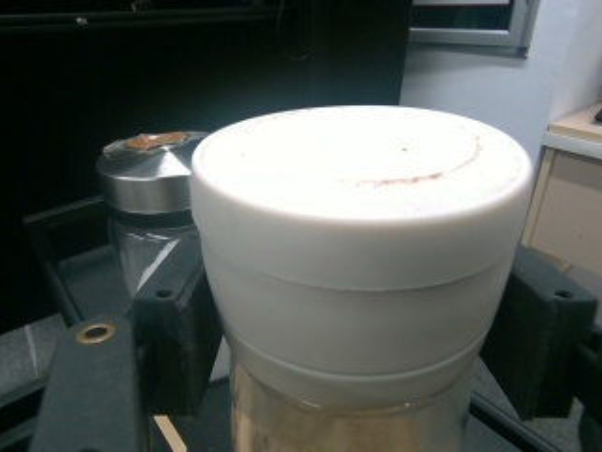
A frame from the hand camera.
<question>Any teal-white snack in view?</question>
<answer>no</answer>
